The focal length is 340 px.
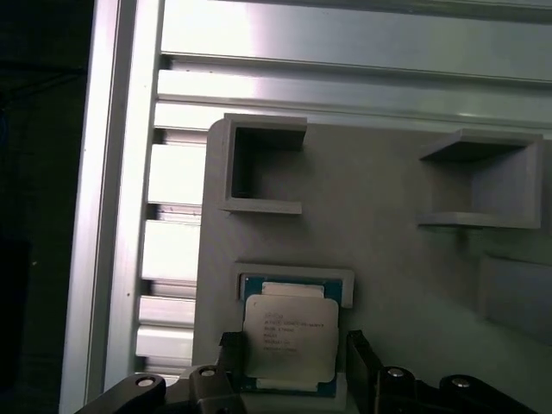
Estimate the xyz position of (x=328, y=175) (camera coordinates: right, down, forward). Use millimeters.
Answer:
(27, -18, 173)

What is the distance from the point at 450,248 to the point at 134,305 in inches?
6.53

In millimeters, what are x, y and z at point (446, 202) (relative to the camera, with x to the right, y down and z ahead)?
(87, -4, 172)

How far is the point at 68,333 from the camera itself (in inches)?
7.00

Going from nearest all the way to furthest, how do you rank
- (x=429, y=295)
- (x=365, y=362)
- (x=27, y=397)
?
(x=365, y=362) → (x=429, y=295) → (x=27, y=397)

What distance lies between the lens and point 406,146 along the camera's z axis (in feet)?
0.569

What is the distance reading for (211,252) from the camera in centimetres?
17.2

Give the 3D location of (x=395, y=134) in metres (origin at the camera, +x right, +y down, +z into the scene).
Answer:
(0.062, -0.039, 0.174)

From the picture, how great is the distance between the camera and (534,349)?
6.71 inches

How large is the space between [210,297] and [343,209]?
8.0 centimetres

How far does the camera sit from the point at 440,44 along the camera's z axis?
0.595ft

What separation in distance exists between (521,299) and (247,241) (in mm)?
125

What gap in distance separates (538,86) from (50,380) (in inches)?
50.92

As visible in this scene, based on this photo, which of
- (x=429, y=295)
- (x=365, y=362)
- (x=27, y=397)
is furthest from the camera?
(x=27, y=397)

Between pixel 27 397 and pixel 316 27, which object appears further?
pixel 27 397

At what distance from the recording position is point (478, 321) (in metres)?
0.171

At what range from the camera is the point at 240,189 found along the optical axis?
0.155 metres

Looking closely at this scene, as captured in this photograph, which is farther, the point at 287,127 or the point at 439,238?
the point at 439,238

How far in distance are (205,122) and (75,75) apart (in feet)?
3.337

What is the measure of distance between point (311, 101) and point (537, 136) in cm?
10.1

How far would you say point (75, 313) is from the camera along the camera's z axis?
0.178 meters

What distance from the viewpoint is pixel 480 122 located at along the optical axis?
0.181 meters

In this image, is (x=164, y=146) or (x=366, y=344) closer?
(x=366, y=344)
